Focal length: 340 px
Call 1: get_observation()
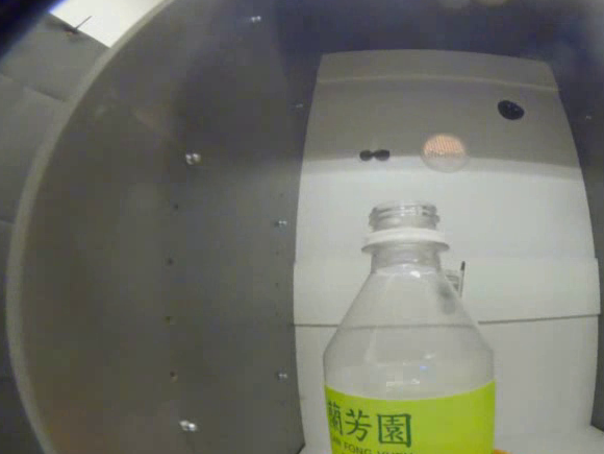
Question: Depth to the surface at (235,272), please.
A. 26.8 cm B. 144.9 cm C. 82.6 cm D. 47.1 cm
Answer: A.

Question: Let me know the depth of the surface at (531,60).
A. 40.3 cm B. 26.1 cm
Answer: A.

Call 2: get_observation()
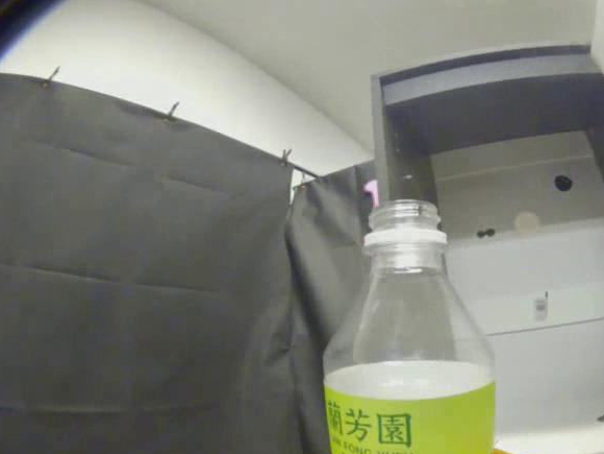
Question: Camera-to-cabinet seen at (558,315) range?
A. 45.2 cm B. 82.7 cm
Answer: A.

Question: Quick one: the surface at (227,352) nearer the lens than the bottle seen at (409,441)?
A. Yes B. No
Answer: B.

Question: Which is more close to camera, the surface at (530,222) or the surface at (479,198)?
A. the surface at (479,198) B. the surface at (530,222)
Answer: B.

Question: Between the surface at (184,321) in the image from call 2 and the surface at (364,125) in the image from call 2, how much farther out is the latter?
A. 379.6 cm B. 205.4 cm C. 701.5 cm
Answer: B.

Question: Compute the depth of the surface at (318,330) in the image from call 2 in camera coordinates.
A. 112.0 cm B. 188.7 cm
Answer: A.

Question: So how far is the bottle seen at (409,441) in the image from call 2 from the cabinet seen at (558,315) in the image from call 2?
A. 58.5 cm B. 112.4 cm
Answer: A.

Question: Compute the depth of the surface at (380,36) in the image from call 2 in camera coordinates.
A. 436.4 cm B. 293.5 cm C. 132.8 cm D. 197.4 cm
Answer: D.

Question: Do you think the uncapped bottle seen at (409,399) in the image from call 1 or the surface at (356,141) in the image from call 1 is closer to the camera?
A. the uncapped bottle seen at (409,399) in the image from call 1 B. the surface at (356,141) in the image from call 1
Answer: A.

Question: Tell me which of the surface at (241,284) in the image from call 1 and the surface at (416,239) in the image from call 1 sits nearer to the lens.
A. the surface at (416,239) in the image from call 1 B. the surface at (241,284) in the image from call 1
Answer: A.

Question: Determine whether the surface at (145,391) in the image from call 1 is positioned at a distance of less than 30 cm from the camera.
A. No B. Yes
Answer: B.

